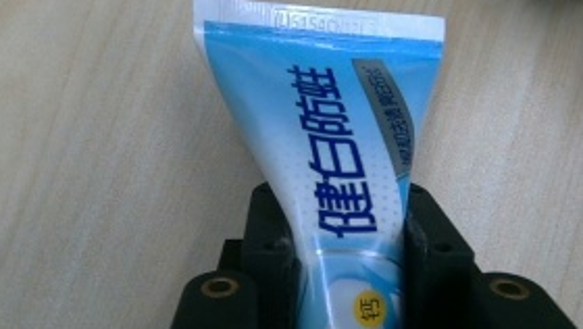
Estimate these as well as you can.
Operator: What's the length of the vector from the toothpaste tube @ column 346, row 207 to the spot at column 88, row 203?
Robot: 7.0 cm
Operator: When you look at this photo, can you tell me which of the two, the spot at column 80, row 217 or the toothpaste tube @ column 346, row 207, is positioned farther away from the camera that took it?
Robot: The spot at column 80, row 217
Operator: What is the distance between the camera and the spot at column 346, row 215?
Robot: 8.0 cm
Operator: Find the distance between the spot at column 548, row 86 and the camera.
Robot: 12.6 cm
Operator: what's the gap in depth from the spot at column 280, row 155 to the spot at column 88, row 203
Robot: 3.1 cm
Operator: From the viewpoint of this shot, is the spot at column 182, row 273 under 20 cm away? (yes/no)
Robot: Yes
